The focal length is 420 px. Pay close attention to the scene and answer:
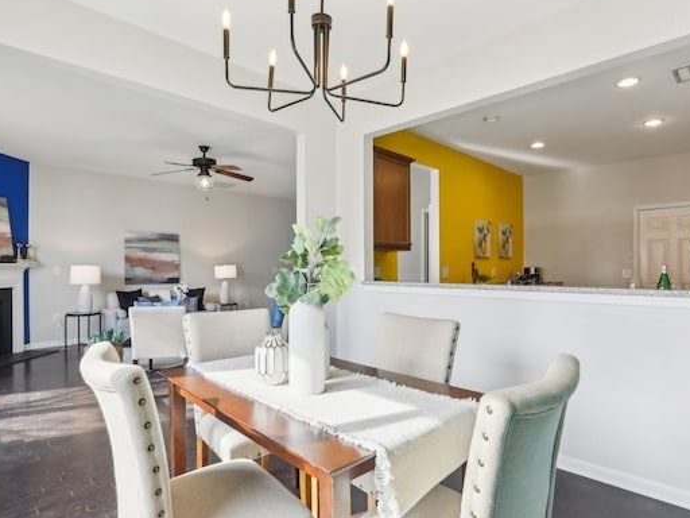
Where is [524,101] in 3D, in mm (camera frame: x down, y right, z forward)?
(-1315, 1513, 3494)

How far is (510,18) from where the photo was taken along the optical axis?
2.47 meters

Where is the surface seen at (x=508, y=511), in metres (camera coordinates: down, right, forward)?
(0.53, 0.34, 0.85)

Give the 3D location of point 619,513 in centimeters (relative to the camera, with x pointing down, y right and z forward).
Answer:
(119, 129, 188)

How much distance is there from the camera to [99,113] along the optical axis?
4.30 m

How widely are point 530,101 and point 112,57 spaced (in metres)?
3.03

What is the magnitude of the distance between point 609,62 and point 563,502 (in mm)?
2270

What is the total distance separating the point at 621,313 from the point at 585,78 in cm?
189

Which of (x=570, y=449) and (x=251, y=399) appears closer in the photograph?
(x=251, y=399)

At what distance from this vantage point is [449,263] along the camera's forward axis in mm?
4705

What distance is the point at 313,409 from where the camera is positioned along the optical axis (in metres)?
1.38

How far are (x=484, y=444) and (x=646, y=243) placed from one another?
582 cm

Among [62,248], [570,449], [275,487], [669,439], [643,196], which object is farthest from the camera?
[62,248]

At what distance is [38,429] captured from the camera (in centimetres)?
313

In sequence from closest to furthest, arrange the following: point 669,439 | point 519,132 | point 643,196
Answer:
point 669,439 < point 519,132 < point 643,196

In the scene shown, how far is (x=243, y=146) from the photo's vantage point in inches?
212

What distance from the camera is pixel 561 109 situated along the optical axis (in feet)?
11.9

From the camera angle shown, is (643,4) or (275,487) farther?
(643,4)

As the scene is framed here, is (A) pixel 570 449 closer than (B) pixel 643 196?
Yes

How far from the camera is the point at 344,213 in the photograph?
3.59 meters

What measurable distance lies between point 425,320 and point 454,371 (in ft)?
3.36

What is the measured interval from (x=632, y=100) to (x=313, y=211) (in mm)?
2799

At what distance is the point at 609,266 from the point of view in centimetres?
558
